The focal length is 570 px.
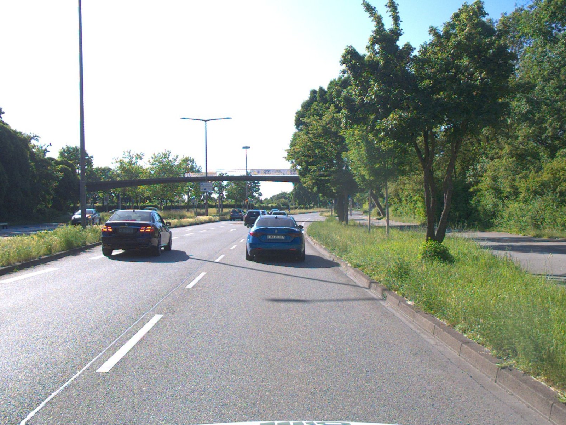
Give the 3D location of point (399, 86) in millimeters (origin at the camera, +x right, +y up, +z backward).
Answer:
(2846, 2914, -13919)

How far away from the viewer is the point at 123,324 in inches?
308

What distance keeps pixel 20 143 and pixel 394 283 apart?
55.9m

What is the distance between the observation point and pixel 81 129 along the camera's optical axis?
27.1 meters

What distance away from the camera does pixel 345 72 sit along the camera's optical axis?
13.4m

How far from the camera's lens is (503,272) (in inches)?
426

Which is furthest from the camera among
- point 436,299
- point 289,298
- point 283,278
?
point 283,278

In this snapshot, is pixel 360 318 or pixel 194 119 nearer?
pixel 360 318

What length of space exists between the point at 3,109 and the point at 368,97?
172 ft

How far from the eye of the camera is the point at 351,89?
14970 millimetres

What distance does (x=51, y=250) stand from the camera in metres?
17.3

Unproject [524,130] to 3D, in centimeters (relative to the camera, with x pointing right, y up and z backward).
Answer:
(1436, 467, -3421)

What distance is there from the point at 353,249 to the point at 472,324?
11.4 meters

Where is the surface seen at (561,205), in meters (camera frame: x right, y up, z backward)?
(12.70, 0.31, -26.23)

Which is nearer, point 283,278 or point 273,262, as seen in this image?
point 283,278

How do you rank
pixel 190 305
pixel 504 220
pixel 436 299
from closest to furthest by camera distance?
pixel 436 299 → pixel 190 305 → pixel 504 220

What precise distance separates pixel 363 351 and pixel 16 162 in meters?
60.3

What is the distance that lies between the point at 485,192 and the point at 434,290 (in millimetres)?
28162

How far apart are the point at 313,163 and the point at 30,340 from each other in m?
45.5

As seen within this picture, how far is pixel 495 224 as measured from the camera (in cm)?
3244

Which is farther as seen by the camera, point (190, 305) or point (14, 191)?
point (14, 191)

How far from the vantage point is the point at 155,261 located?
16953 millimetres

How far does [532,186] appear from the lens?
28.1 m
